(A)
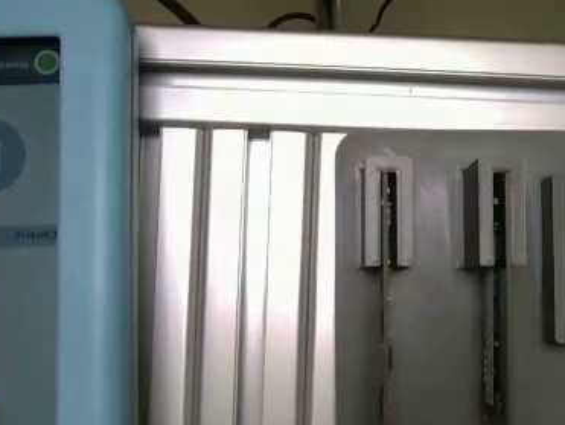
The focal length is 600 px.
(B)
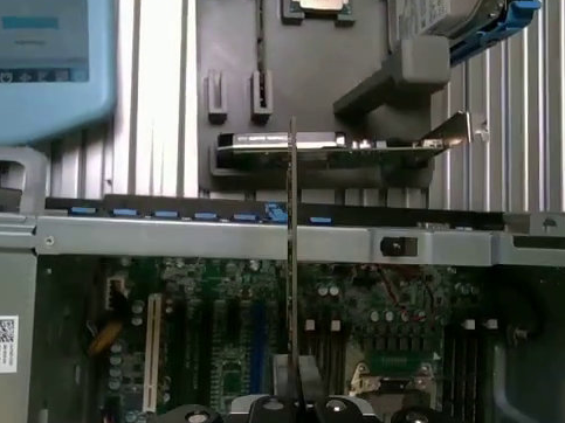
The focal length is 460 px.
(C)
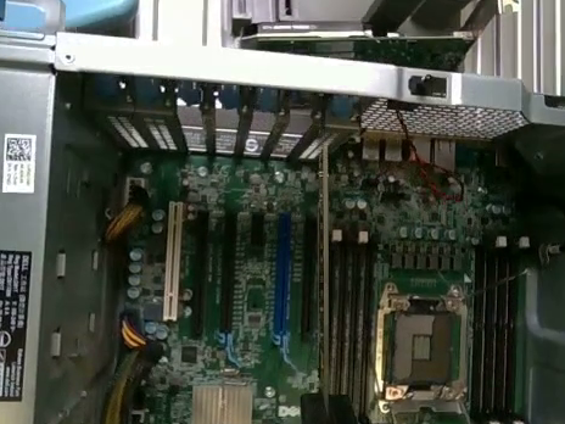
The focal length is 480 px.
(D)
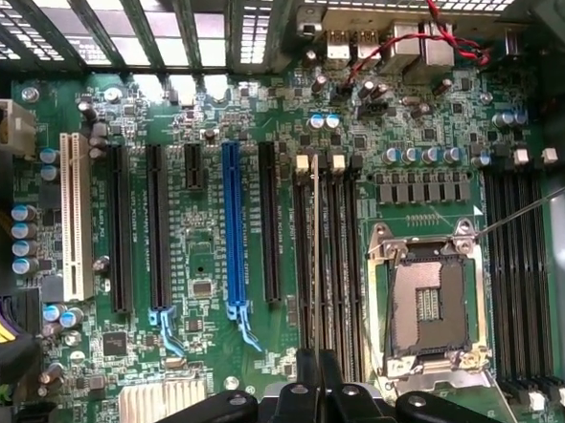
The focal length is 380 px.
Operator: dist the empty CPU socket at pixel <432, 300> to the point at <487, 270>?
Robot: 4.2 centimetres
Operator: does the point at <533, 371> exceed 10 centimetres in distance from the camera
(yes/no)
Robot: yes
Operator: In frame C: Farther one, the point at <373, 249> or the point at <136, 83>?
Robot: the point at <373, 249>
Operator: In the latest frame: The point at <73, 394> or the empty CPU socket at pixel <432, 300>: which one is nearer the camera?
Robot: the point at <73, 394>
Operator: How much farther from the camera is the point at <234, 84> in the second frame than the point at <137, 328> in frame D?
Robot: 17.8 centimetres
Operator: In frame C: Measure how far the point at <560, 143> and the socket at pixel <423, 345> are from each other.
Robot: 18.1 centimetres
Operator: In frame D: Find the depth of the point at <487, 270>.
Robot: 23.6 centimetres
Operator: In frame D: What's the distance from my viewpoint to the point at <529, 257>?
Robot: 23.6 centimetres
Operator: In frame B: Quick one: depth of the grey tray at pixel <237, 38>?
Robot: 38.4 centimetres
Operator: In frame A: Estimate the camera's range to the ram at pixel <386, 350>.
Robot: 19.1 centimetres
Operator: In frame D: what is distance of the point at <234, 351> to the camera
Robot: 21.2 centimetres
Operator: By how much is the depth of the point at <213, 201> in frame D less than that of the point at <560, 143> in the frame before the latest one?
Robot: 8.9 centimetres
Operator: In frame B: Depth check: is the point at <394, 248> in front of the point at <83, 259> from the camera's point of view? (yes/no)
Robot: yes
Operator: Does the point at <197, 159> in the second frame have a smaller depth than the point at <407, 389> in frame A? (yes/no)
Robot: no
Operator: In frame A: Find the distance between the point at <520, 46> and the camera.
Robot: 22.1 centimetres
